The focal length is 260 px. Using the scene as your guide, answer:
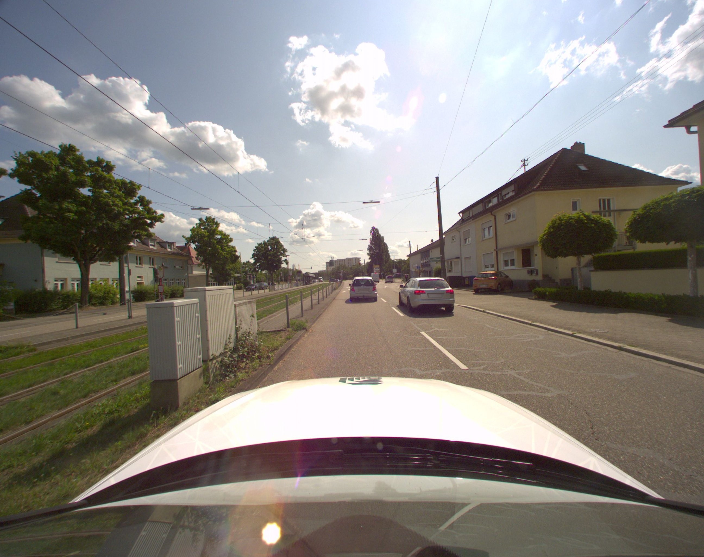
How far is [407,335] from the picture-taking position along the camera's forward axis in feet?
21.7

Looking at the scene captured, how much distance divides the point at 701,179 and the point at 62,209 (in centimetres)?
3336

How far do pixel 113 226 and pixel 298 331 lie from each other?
22111 mm

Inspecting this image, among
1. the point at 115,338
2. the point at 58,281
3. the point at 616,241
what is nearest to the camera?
the point at 115,338

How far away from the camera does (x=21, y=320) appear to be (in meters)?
14.3

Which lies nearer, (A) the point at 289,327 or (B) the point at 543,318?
(A) the point at 289,327

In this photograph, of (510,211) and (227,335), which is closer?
(227,335)

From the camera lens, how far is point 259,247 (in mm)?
73042

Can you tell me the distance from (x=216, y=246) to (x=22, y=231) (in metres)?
19.2

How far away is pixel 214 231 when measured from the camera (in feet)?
136

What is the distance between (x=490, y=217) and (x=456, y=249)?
8.21m

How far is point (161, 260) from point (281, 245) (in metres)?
36.1

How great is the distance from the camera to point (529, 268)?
734 inches

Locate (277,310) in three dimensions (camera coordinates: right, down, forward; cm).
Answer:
(-403, 169, 1340)

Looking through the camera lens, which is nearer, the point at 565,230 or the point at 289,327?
the point at 289,327

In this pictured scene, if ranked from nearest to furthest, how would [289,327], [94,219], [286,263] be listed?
[289,327] < [94,219] < [286,263]

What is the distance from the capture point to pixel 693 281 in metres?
7.96

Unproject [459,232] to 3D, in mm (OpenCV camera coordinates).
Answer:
(11885, -5124, 30530)

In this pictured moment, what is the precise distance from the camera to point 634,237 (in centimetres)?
869

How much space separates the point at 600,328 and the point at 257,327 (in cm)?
813

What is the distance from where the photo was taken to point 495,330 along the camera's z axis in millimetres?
7217

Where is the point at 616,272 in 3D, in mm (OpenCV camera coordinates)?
(12370, -211, 12544)

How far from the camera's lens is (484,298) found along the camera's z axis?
15978 millimetres
